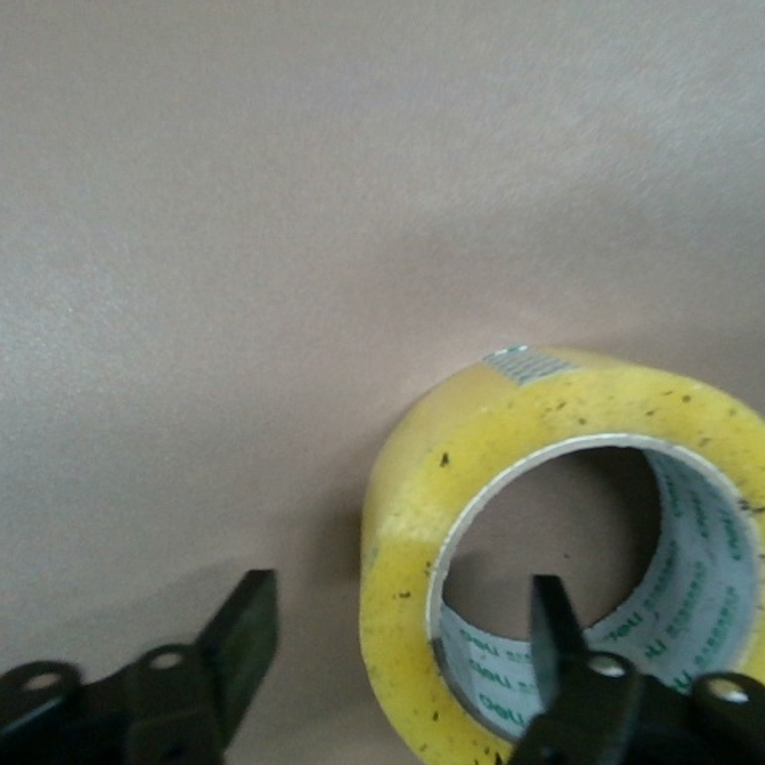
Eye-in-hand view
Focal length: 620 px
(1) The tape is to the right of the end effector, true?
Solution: Yes.
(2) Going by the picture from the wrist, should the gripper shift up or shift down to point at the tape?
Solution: I'd say up.
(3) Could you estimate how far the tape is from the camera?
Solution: Roughly 15.3 cm.
